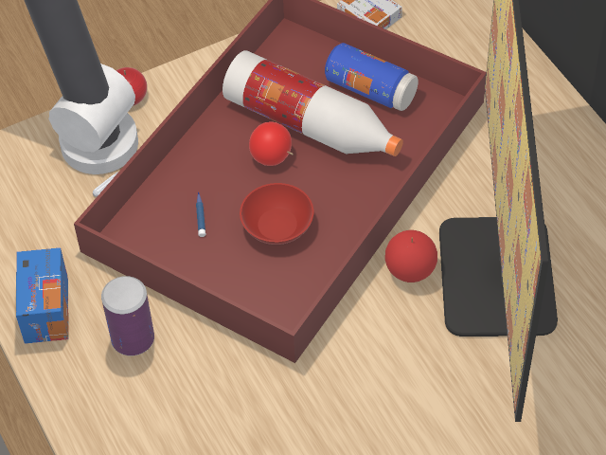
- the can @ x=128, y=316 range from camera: 2.25 m
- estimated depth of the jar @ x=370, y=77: 2.58 m
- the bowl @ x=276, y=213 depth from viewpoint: 2.49 m
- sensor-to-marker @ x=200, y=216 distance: 2.48 m
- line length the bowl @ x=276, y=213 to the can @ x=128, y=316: 0.35 m
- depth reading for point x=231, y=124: 2.61 m
